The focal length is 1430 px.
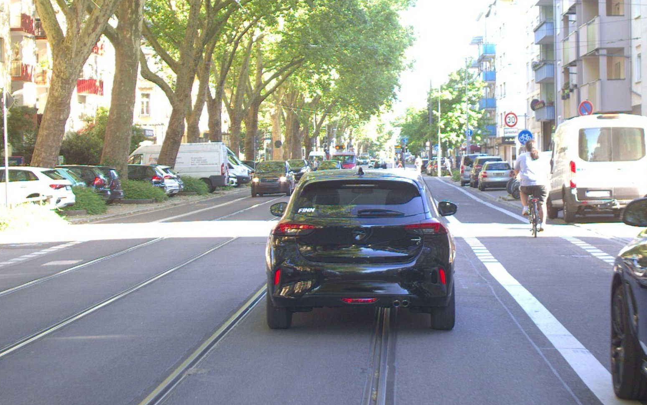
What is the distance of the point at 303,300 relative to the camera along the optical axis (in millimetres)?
11978

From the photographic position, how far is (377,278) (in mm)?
11937

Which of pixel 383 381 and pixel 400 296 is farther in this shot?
pixel 400 296

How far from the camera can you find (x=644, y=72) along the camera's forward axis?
62.7 metres

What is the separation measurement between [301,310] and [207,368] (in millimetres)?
1338

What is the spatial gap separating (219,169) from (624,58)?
20224mm

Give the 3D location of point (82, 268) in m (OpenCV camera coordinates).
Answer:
(-3.40, 0.93, 20.16)

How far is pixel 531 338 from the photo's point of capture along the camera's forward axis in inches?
491

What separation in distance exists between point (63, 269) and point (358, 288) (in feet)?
30.1

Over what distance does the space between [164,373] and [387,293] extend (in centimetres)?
238

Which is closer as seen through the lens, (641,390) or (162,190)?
(641,390)

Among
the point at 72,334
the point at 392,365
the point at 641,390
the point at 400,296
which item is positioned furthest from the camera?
the point at 72,334

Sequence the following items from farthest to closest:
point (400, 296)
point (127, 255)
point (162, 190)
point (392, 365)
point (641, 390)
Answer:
point (162, 190), point (127, 255), point (400, 296), point (392, 365), point (641, 390)

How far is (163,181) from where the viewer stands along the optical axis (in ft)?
181

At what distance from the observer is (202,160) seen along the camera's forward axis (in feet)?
228

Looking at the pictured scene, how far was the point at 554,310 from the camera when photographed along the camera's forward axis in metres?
14.8

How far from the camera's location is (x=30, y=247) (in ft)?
87.4

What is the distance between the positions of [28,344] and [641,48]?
177 feet

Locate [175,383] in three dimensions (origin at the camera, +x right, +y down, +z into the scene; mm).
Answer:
(-1030, 1251, 9937)

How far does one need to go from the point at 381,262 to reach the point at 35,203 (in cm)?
2834

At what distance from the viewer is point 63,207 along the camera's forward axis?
36.0m

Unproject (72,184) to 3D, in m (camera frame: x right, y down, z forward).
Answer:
(-6.88, -0.49, 39.10)

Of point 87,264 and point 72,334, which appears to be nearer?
point 72,334
